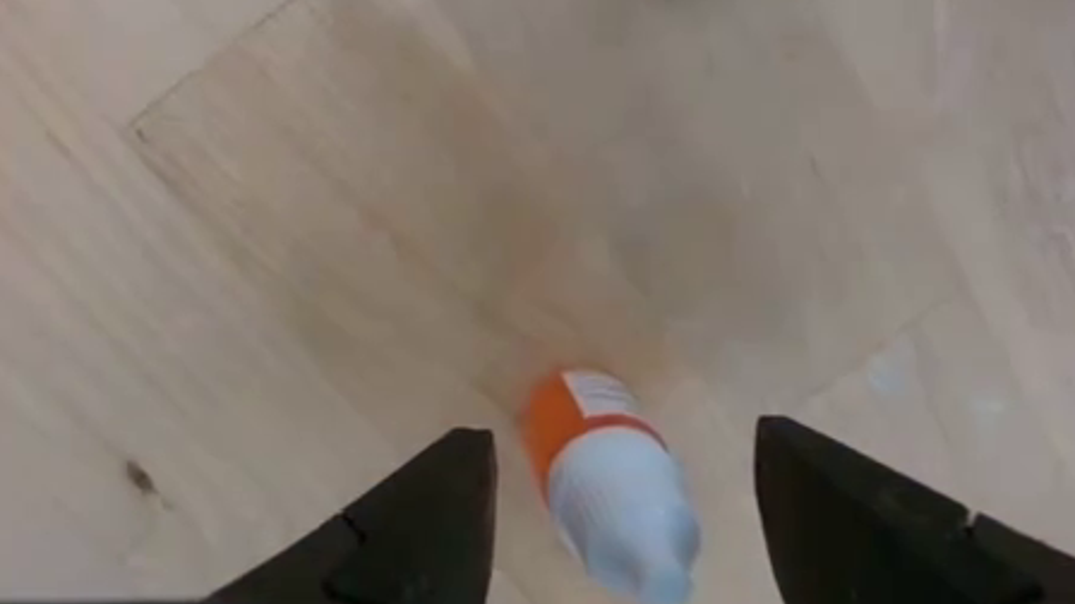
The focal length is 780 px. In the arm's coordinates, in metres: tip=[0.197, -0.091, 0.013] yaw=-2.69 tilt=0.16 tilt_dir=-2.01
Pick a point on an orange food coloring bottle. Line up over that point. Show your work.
Orange food coloring bottle: at (608, 487)
Where the gripper would land: (628, 441)
Offset right in the image ≈ -0.005 m
Offset up in the image ≈ 0.000 m
Image right, in the arm's axes = (cos(yaw), sin(yaw)) = (cos(-2.69), sin(-2.69)) = (-0.900, -0.436)
Image up, in the arm's axes = (-sin(yaw), cos(yaw)) = (0.436, -0.900)
Move = offset right × image right + offset up × image up = -0.005 × (-0.900, -0.436) + 0.000 × (0.436, -0.900) = (0.005, 0.002) m
Target = tip + move = (0.197, -0.091) + (0.005, 0.002) = (0.202, -0.089) m
Distance to move = √(0.005² + 0.002²) = 0.005 m
Lined up to begin with (within 0.02 m)? 0.005 < 0.02, so yes
